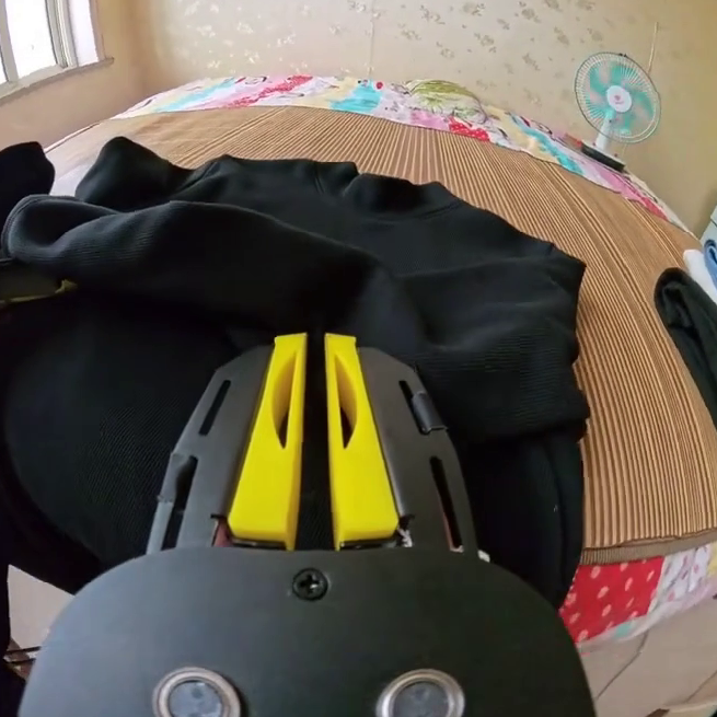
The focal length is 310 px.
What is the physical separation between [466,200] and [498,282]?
25.1 cm

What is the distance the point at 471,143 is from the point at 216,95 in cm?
105.4

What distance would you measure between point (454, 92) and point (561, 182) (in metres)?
0.82

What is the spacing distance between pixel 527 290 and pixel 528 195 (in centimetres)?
39.2

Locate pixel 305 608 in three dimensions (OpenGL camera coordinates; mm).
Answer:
(-7, -42, -42)

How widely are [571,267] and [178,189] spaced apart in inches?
18.53

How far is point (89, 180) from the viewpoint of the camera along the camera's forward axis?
0.23 meters

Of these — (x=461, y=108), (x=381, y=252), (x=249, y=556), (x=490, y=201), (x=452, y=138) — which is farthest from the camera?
(x=461, y=108)

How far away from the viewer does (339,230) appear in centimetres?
32.0

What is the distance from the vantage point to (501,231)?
1.092 feet

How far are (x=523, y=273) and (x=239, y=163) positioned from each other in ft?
1.31

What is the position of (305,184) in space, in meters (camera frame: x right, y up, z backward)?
(-0.065, 0.234, -0.369)

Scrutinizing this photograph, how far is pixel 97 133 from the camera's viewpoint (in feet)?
2.05

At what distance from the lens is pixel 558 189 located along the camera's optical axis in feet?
1.86

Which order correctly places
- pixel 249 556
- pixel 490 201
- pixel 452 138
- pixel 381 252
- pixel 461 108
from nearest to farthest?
pixel 249 556 → pixel 381 252 → pixel 490 201 → pixel 452 138 → pixel 461 108

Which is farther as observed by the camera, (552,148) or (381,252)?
(552,148)

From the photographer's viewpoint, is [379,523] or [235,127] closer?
[379,523]

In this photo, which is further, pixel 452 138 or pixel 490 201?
pixel 452 138

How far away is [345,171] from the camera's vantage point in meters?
0.39

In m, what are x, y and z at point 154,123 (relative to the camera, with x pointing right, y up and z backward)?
(-0.599, 0.733, -0.633)

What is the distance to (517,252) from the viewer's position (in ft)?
1.04

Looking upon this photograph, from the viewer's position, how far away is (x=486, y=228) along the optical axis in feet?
1.10

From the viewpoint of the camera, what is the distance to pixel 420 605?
4.4 cm
